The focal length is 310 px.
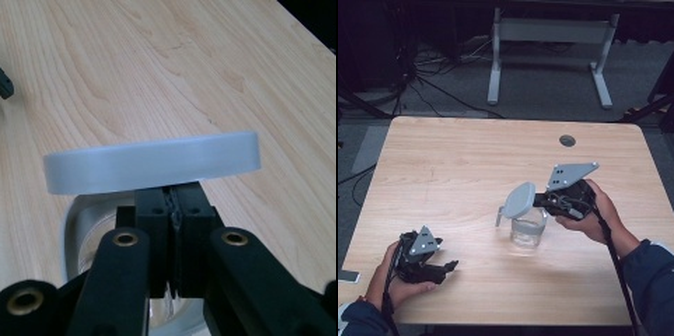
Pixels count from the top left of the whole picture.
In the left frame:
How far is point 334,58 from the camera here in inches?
17.91

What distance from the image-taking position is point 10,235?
226mm

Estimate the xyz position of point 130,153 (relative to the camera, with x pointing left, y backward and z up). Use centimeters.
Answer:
(1.1, -8.9, 0.4)

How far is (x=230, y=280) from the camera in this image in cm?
6.3

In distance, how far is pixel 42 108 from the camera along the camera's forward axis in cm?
29.7

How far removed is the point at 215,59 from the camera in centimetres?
39.6

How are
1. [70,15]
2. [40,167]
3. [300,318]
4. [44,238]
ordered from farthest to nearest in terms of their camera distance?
[70,15] > [40,167] > [44,238] > [300,318]

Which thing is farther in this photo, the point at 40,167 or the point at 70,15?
the point at 70,15

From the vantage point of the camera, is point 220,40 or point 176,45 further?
point 220,40

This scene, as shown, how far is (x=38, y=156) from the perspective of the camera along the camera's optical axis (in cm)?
26.8

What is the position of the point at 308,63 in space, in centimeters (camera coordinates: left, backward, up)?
(-19.0, -43.5, 14.2)

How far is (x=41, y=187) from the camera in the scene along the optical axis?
0.253 metres

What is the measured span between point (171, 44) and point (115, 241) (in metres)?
0.370

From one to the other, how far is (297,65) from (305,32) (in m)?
0.088

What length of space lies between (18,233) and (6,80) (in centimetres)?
13.9

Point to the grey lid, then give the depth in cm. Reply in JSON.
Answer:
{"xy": [153, 162], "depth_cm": 9.0}

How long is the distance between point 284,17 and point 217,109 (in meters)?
0.252

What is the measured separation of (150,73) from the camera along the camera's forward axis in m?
0.357
